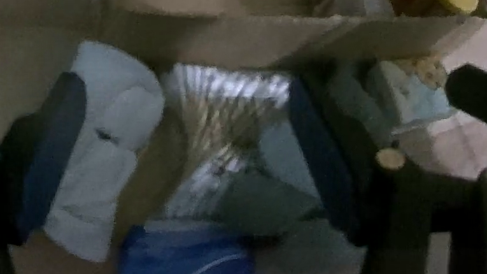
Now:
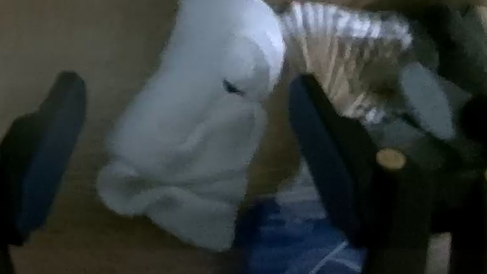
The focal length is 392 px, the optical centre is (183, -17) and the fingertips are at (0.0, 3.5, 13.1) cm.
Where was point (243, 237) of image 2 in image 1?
[116, 255]
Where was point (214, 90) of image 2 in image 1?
[90, 138]
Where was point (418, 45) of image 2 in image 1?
[294, 103]
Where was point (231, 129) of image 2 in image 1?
[102, 169]
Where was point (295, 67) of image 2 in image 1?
[174, 120]
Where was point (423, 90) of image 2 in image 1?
[281, 148]
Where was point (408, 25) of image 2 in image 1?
[288, 84]
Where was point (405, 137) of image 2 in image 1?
[259, 186]
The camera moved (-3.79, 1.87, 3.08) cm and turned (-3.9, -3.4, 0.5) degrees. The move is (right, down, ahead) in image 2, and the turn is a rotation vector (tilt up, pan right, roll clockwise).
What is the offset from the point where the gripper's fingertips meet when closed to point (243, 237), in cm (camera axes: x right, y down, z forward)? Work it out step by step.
Same point in image 1: (116, 255)
Lens distortion: too large to triangulate
Depth ≈ 11.2 cm
Right of the camera ≈ 2.0 cm
Down from the camera ≈ 8.7 cm
From the fingertips = (right, down, depth) - fingertips = (2.0, 8.7, 11.2) - (0.0, 3.5, 13.1) = (2.0, 5.2, -1.9) cm
Between the fingers? no
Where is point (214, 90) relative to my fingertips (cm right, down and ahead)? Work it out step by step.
Same point in image 1: (90, 138)
Lens distortion: too large to triangulate
Depth ≈ 11.8 cm
Right of the camera = (x - centre x) × depth / focal length = (214 - 183) × 11.8 / 392 = 0.9 cm
Down from the camera = (y - centre y) × depth / focal length = (90 - (-17)) × 11.8 / 392 = 3.2 cm
From the fingertips = (right, down, depth) - fingertips = (0.9, 3.2, 11.8) - (0.0, 3.5, 13.1) = (0.9, -0.3, -1.3) cm
Between the fingers? yes
